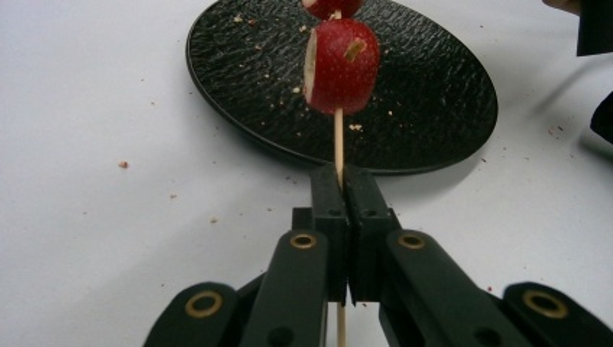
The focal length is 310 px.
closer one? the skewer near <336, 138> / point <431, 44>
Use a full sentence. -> Of the skewer near <336, 138> and point <431, 44>, the camera is closer to the skewer near <336, 138>.
